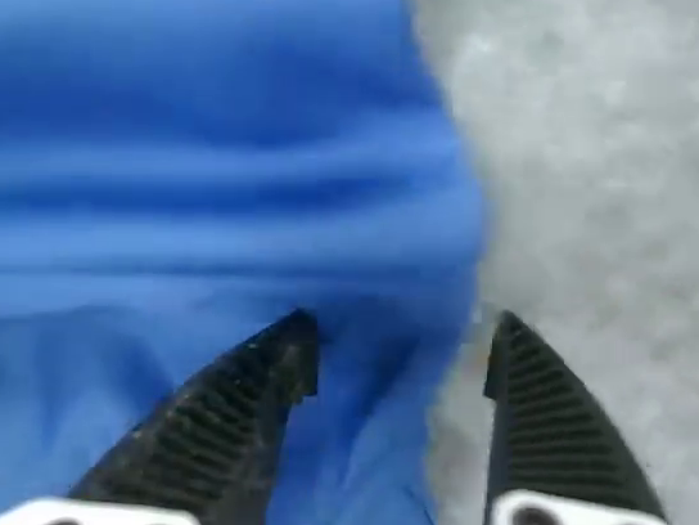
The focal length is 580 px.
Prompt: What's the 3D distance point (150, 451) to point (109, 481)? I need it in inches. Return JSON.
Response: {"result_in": 0.3}

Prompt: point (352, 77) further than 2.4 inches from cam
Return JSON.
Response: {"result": true}

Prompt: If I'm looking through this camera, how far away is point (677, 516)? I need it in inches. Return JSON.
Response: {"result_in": 6.5}

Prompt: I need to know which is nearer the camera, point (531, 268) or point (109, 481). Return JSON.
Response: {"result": "point (109, 481)"}

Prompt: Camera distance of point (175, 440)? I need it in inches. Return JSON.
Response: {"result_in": 3.7}

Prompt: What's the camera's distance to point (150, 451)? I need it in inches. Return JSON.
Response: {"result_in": 3.6}

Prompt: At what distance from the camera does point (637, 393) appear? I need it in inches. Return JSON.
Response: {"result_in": 5.5}

